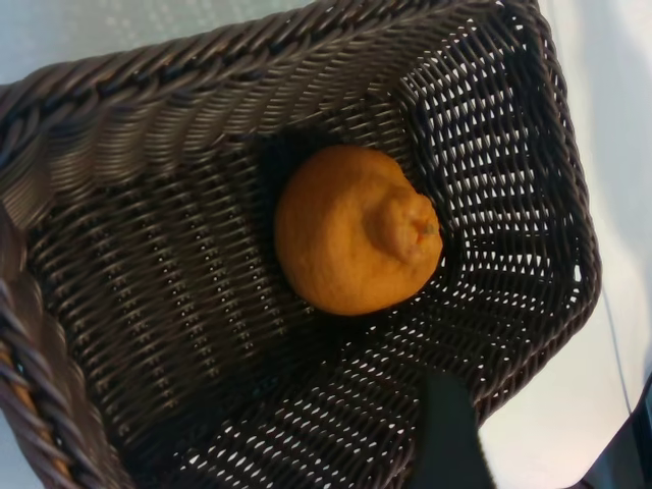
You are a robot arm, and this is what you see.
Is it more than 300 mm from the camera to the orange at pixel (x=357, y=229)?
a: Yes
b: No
b
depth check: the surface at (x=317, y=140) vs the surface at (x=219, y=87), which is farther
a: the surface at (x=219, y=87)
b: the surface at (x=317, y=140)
b
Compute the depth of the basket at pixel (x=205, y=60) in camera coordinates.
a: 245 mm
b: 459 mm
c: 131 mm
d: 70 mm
c
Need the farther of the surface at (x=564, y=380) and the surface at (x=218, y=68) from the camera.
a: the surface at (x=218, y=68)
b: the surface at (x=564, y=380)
b
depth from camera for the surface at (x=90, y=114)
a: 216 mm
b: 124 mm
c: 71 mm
b
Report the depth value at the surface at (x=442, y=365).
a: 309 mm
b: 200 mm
b
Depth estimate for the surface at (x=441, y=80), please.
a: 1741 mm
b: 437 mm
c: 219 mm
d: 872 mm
c
